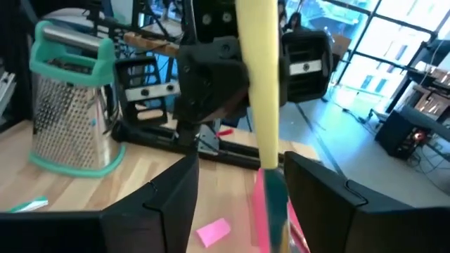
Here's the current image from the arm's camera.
In this picture, how far from the camera is the handle near (256,84)? In centimetres, please.
=> 11.6
how much do i slide the jaws over and up or down so they're lined up on the handle near (256,84)
In centimetres, please. Use signs: + is right and up.
=> (+0.6, +3.4)
